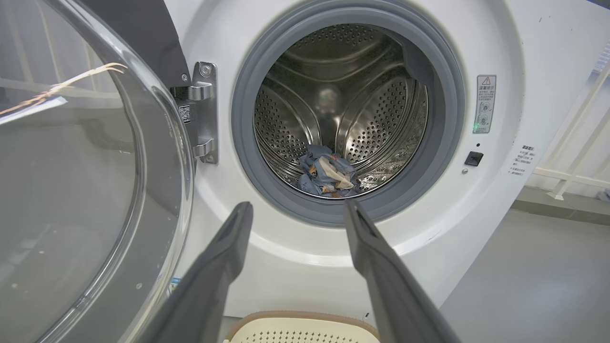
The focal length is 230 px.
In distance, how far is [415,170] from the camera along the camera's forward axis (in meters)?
0.395

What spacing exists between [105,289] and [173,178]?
0.456ft

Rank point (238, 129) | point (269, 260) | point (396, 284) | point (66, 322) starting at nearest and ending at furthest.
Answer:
point (396, 284), point (66, 322), point (238, 129), point (269, 260)

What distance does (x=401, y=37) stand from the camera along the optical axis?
0.329m

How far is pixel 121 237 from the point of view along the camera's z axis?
0.729 ft

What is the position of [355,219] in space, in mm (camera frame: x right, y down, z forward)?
(19, 21, 88)

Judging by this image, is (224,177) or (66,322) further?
(224,177)

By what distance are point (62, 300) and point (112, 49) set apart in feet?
0.703

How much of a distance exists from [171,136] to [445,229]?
42.3 cm

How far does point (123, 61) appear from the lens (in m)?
0.131

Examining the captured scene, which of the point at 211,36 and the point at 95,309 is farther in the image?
the point at 211,36

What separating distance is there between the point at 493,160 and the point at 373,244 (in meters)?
0.381

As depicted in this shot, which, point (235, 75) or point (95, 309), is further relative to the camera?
point (235, 75)

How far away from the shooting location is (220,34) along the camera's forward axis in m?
0.281

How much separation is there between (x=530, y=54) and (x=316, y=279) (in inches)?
18.38

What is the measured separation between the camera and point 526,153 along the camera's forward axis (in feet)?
1.078

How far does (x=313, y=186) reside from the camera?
52.8 centimetres

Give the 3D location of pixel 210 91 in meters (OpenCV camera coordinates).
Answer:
(-0.121, -0.097, 0.304)

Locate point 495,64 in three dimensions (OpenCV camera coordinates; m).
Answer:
(0.249, -0.131, 0.293)

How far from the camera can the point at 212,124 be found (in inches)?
12.68

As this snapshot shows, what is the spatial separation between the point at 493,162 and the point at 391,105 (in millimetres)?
355

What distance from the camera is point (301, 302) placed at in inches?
18.58

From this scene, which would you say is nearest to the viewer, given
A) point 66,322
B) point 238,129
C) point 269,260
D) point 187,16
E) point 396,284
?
point 396,284
